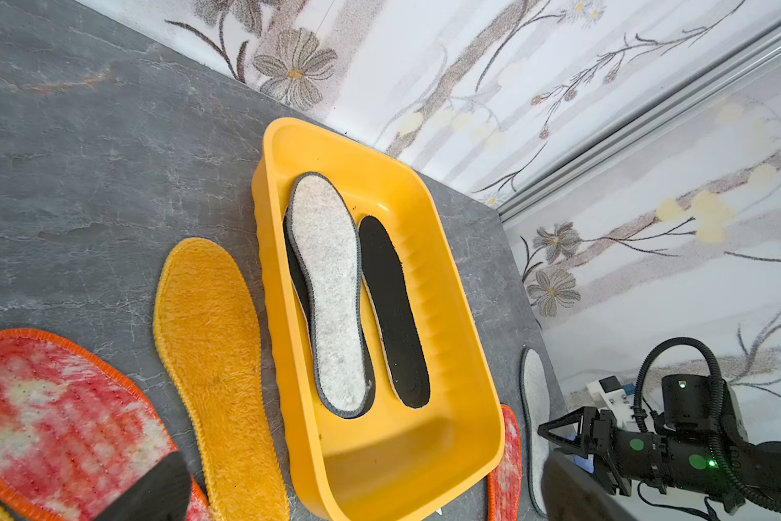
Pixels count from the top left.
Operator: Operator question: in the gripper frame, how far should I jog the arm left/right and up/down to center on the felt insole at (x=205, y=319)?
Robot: left: 13.1 cm, down: 6.3 cm
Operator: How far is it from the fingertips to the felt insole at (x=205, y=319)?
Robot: roughly 22.2 cm
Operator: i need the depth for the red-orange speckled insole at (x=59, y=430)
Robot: roughly 19.7 cm
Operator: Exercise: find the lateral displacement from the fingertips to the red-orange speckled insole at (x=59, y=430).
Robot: left: 17.9 cm
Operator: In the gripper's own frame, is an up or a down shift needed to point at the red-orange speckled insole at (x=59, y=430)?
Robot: down
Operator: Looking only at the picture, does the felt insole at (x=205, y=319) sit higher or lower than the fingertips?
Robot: higher
